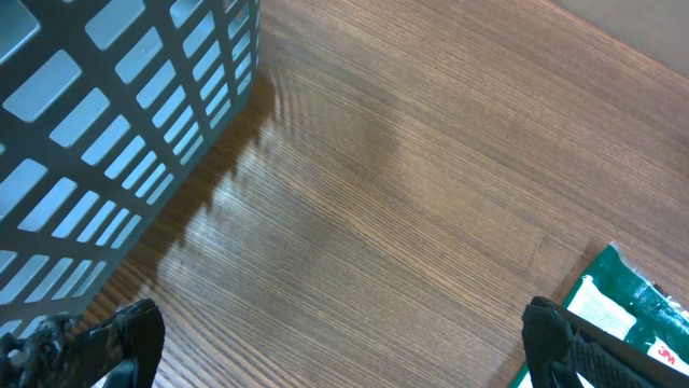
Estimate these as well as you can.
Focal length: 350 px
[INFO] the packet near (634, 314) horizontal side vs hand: right
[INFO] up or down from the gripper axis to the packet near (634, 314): down
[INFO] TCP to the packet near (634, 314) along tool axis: 16.1 cm
